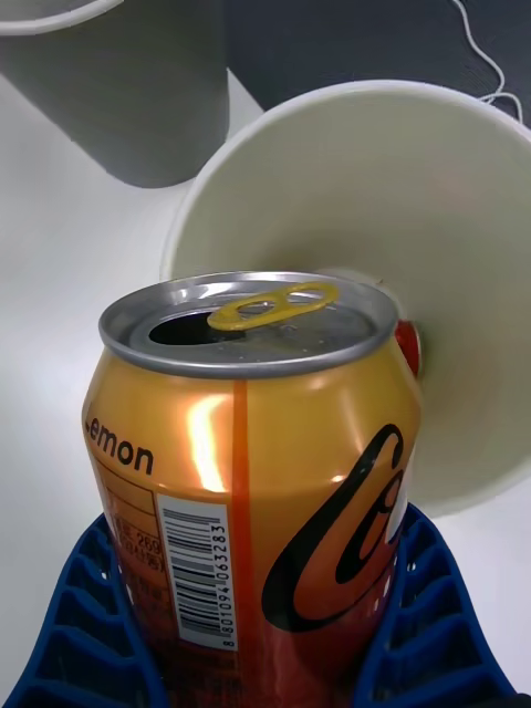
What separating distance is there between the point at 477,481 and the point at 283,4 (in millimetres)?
1169

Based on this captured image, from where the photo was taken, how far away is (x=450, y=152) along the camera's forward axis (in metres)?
0.230

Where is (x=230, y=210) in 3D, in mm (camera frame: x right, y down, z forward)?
(-17, -83, 245)

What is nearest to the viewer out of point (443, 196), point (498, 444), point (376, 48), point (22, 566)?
point (498, 444)

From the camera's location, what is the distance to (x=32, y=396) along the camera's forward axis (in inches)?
18.10

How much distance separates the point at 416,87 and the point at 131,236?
34.7 cm

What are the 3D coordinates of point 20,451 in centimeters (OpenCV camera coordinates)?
(-25.2, 9.9, 45.3)

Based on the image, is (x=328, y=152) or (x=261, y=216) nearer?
(x=328, y=152)

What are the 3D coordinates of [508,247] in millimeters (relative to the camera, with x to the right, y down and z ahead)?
(145, -65, 252)

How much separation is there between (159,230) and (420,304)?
0.285 m

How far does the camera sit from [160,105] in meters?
0.344

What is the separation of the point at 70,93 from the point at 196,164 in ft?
0.542

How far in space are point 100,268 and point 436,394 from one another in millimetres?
364

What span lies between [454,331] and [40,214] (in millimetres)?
449

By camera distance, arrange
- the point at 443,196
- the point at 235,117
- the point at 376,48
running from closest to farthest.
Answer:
the point at 443,196
the point at 235,117
the point at 376,48

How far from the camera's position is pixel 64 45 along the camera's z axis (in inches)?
10.10

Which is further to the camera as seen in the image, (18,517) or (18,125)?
(18,125)

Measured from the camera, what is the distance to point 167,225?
475mm

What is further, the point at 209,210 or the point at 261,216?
the point at 261,216

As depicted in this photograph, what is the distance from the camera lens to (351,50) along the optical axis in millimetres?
977

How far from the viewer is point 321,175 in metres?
0.261

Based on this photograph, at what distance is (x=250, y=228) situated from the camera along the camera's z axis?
276 mm

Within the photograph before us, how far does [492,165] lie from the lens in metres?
0.223
